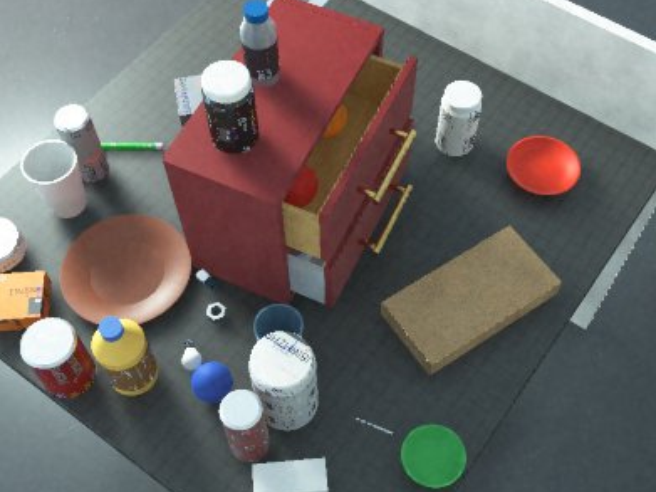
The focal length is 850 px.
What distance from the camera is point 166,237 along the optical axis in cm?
130.5

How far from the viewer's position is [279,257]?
1.139m

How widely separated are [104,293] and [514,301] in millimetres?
604

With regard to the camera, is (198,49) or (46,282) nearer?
(46,282)

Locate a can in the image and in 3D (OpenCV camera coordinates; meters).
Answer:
(57, 358), at (-0.350, 0.146, 1.093)

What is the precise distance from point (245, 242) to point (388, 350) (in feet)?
0.853

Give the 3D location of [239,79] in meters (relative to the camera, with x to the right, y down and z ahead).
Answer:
(-0.103, -0.192, 0.992)

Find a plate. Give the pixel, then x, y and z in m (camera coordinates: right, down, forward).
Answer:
(124,269), at (-0.308, 0.036, 1.286)

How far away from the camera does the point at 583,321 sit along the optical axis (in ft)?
6.204

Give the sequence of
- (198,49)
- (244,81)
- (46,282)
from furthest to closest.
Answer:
(198,49) → (46,282) → (244,81)

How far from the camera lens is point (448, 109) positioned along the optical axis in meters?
1.316

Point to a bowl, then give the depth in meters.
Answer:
(542, 165), 1.381 meters

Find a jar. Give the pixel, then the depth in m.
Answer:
(230, 106), 0.994 m

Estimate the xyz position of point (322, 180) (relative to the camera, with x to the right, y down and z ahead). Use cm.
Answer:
(-0.7, -9.2, 120.1)

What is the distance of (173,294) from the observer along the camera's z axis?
1.250 metres

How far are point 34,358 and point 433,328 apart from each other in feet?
1.770

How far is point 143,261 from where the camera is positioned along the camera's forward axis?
129.3 centimetres

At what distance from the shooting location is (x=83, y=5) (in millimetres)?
2474

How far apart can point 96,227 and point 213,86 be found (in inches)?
16.77

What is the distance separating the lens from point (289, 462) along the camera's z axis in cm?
108.0
